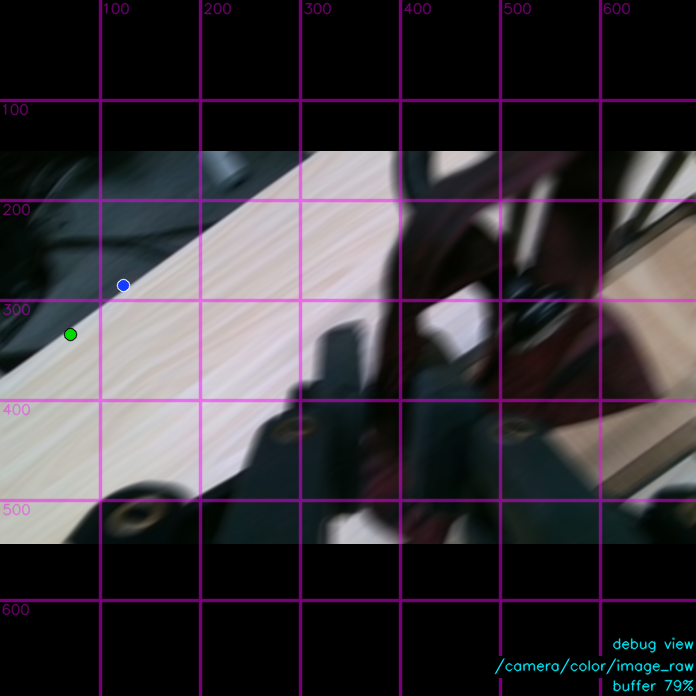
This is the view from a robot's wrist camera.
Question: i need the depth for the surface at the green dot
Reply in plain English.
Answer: 1.2 ft from the camera.

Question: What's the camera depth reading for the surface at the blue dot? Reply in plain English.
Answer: Looks like 4.1 ft.

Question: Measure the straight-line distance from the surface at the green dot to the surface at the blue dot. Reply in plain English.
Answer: 3.3 ft or so.

